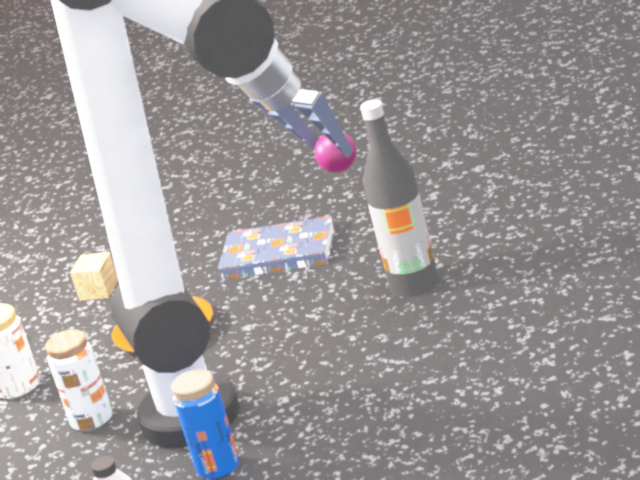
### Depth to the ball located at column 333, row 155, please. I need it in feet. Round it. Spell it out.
nine feet

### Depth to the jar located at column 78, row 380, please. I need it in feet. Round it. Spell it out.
nine feet

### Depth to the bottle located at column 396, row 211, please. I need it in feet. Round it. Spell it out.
nine feet

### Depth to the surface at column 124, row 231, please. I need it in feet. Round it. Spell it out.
eight feet

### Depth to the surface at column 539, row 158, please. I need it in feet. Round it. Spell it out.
ten feet

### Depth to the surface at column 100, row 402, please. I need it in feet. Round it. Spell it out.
nine feet

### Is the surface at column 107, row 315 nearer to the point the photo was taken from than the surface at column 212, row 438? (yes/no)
no

